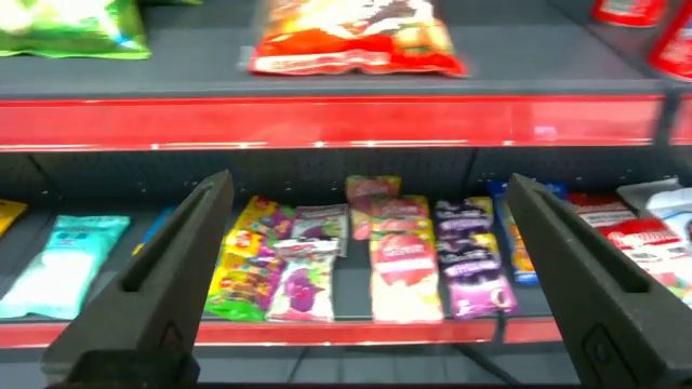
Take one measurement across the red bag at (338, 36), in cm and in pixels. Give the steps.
Actual size: about 15.4 cm
Edges: (264, 36), (449, 37)
Size in the image = sqrt((449 - 264)^2 + (37 - 36)^2) = 185 px
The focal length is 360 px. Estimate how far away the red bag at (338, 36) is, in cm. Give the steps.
Distance from the camera = focal length * actual size / size in the image = 360 * 15.4 / 185 = 30.0 cm
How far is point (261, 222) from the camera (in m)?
0.702
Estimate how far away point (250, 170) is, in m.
0.725
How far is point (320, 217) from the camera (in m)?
0.721
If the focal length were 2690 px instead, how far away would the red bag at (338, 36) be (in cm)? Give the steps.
Distance from the camera = focal length * actual size / size in the image = 2690 * 15.4 / 185 = 223.9 cm
